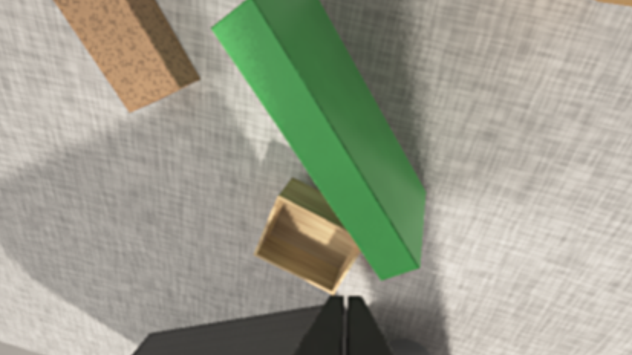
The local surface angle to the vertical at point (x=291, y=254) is 2°.
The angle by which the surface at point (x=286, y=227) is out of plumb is 90°.
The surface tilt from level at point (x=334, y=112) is 89°.
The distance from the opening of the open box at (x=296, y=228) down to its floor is 2.7 centimeters.
